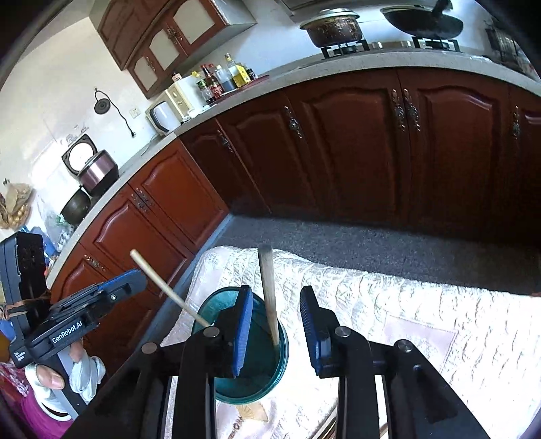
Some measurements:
### Find the depth of the point at 193,256. I need it in millimeters.
1328 mm

### Depth-wise, the point at 123,124 or the point at 278,110: which comes first?
The point at 278,110

### Estimate the camera's range to the point at 369,282. I need it in millimeters.
243 mm

### I'd like the distance from the camera to the point at 117,281. I need it in millimeters.
150 mm

### Give the depth of the point at 266,150 relative to the camera. I need it in millimeters.
892 mm

